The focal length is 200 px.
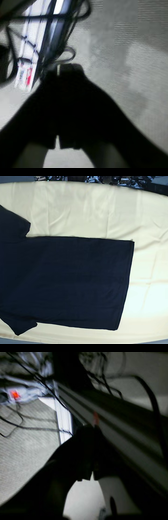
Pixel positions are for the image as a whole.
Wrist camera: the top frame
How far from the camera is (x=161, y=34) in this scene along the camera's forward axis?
0.53 m

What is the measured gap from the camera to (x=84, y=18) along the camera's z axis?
0.52 meters

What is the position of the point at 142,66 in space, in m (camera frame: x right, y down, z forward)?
(0.166, -0.049, 0.587)

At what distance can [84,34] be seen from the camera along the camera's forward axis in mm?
541

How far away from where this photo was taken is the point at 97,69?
60.1 cm

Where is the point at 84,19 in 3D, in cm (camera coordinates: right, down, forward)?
(-0.2, -16.7, 51.8)

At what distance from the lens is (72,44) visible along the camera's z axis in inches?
21.95

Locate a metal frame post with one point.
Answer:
(38, 36)

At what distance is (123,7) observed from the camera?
49.7 cm

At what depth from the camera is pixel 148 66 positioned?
584 mm

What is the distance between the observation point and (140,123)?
2.350 ft
